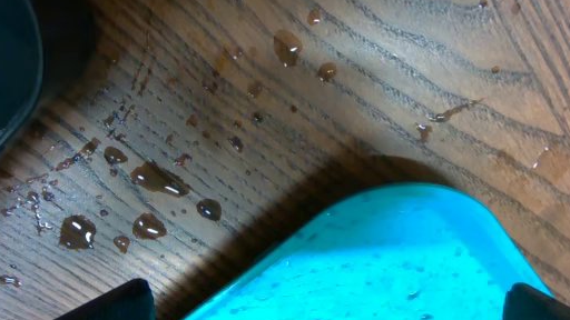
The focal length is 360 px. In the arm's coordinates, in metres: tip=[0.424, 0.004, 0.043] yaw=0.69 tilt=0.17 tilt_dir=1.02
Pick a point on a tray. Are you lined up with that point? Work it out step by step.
Tray: at (416, 260)
Where the gripper would land: (308, 225)
Offset right in the image ~ 0.047 m
Offset up in the image ~ -0.026 m
Image right, in the arm's axes = (cos(yaw), sin(yaw)) = (cos(0.69), sin(0.69)) = (0.771, 0.637)
Image up, in the arm's axes = (-sin(yaw), cos(yaw)) = (-0.637, 0.771)
Move = offset right * image right + offset up * image up = 0.047 * (0.771, 0.637) + (-0.026) * (-0.637, 0.771) = (0.053, 0.010) m
Target = tip + move = (0.424, 0.004) + (0.053, 0.010) = (0.477, 0.014) m
Length of the move = sqrt(0.053**2 + 0.010**2) = 0.054 m
Lined up (within 0.02 m)? 0.054 >= 0.02, so no
